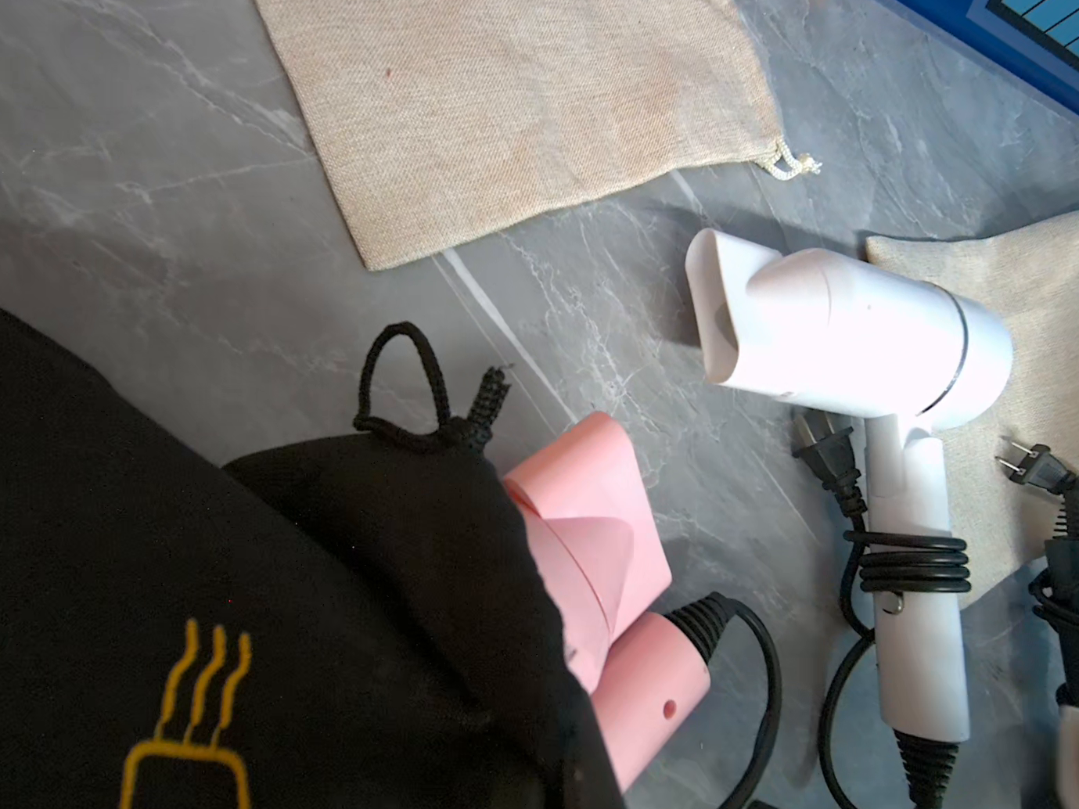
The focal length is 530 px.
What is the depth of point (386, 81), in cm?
20.3
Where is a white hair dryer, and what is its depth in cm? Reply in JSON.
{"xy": [824, 333], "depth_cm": 21.2}
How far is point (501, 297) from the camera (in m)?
0.22
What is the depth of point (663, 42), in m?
0.27
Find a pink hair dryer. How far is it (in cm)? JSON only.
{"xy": [636, 663], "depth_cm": 17.7}
